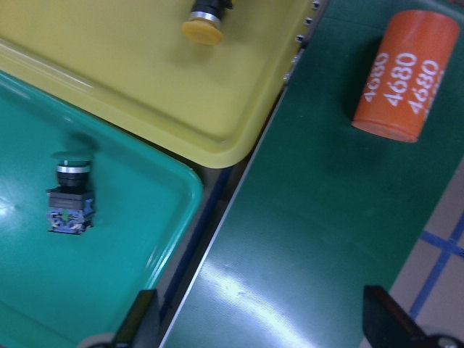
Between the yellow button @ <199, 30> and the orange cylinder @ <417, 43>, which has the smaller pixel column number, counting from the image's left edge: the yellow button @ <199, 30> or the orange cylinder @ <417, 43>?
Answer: The yellow button.
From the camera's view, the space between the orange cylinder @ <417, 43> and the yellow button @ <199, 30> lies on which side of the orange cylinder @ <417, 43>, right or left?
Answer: Left.
